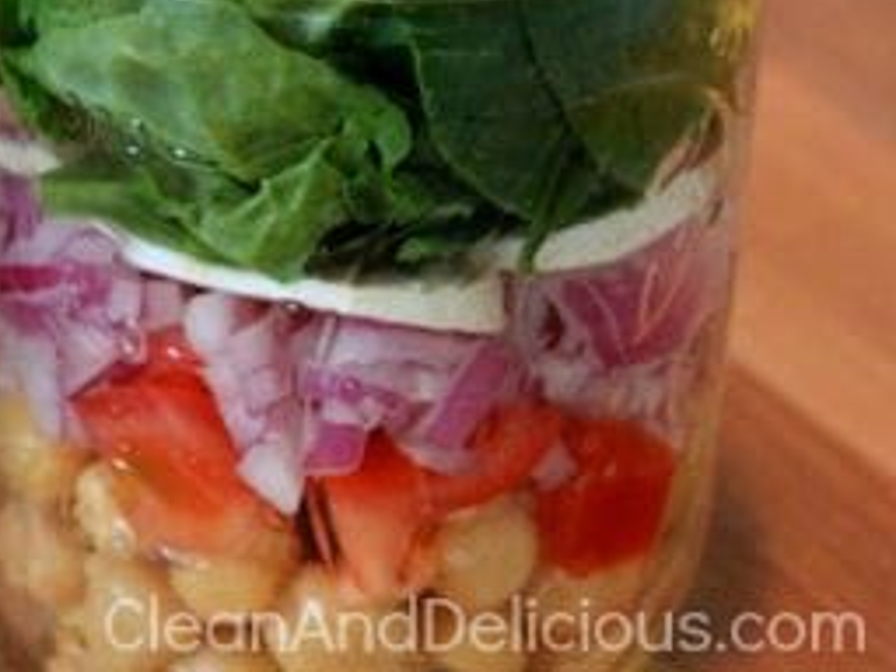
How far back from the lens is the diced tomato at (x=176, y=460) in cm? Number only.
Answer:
58.5
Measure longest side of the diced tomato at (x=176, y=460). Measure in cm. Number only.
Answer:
2.1
